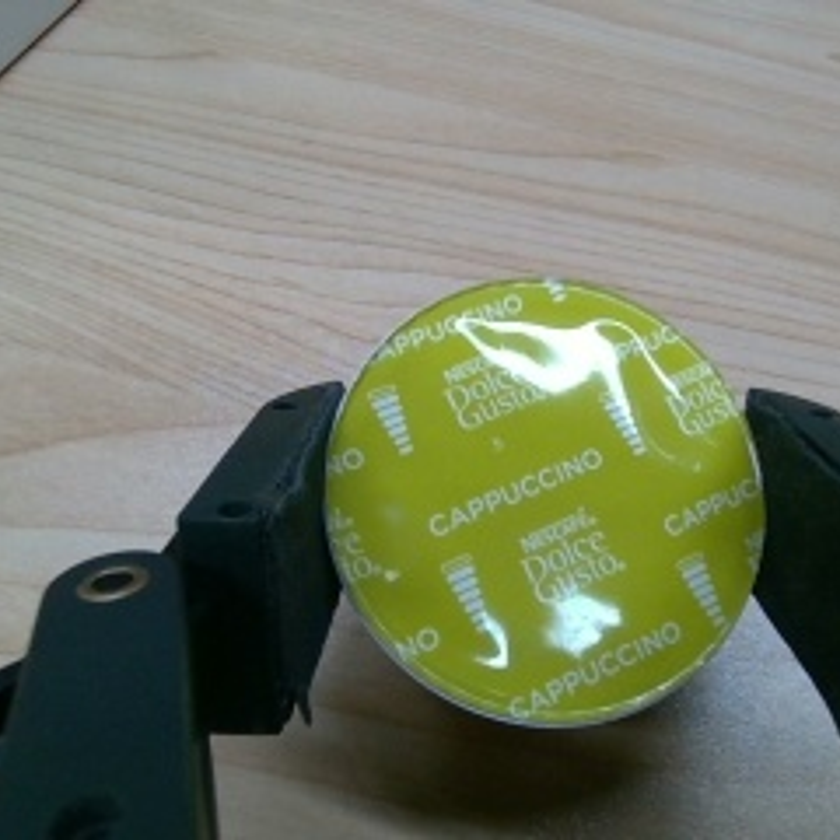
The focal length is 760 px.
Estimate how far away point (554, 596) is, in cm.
7.6
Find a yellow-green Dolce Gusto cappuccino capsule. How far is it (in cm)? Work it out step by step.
Position in the image: (547, 516)
Edges: (544, 281), (544, 726)
Apparent size = 726 − 281 = 445 px
Real size ≈ 4.6 cm
Distance = focal length × real size ÷ apparent size = 760 × 4.6 ÷ 445 = 7.9 cm
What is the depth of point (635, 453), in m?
0.079
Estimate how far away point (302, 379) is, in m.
0.138
